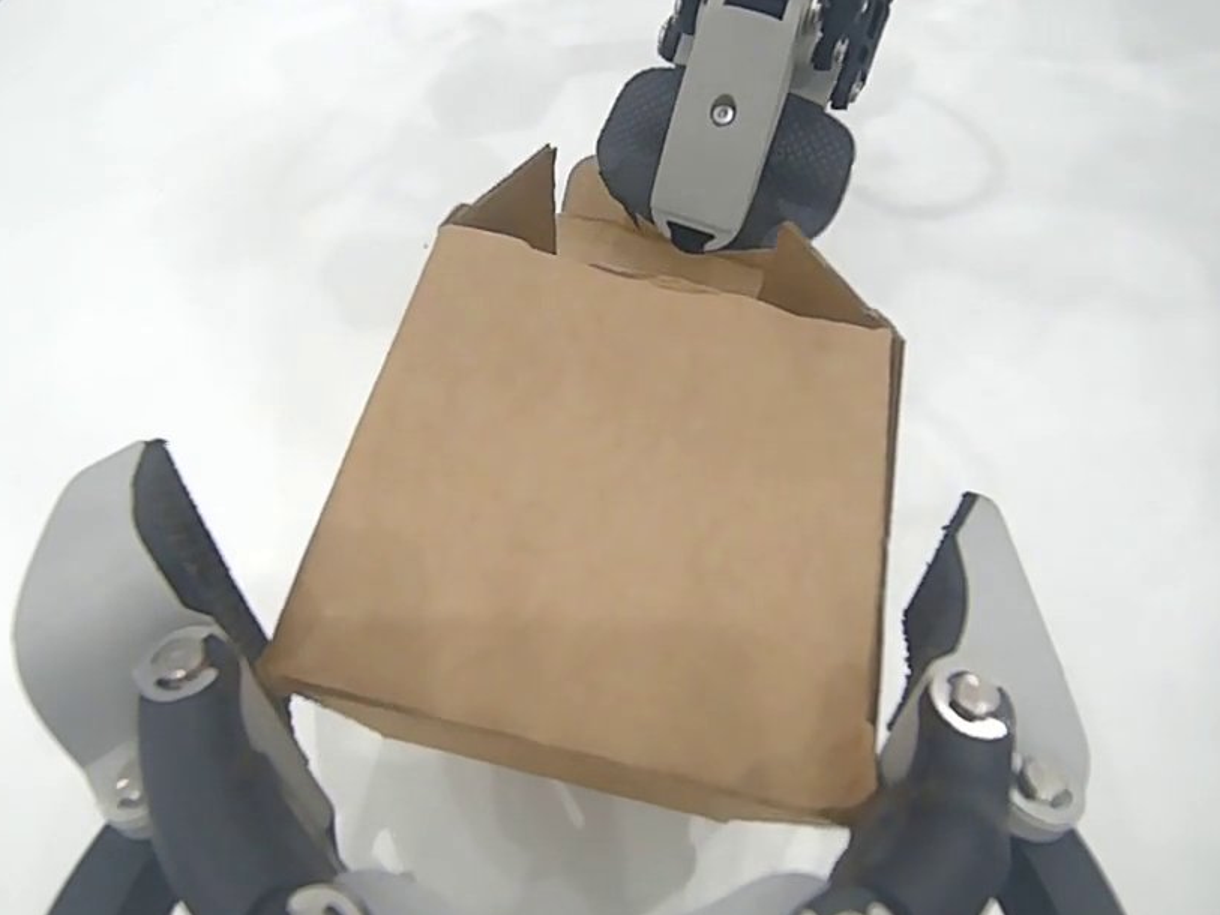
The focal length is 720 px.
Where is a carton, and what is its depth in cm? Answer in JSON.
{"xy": [603, 515], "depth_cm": 10.0}
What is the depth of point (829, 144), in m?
0.160
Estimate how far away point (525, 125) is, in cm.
25.2
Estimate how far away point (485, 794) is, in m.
0.159
